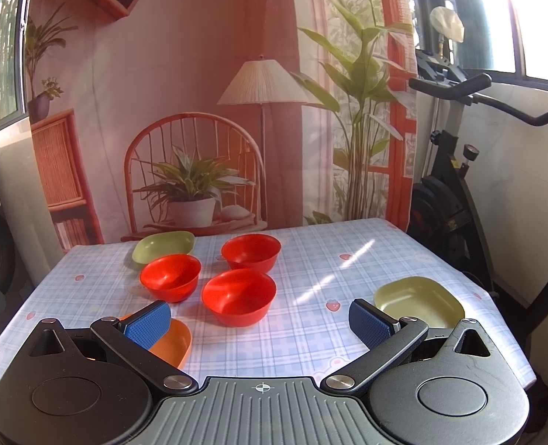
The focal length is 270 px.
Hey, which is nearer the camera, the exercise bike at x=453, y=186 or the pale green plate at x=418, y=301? the pale green plate
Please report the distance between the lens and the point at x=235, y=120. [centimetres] about 69.4 centimetres
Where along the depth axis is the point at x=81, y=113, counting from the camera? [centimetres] about 60.1 centimetres
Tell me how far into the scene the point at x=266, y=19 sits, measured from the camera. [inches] about 23.0 inches
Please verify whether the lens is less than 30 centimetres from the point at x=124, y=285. no
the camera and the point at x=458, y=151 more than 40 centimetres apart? yes
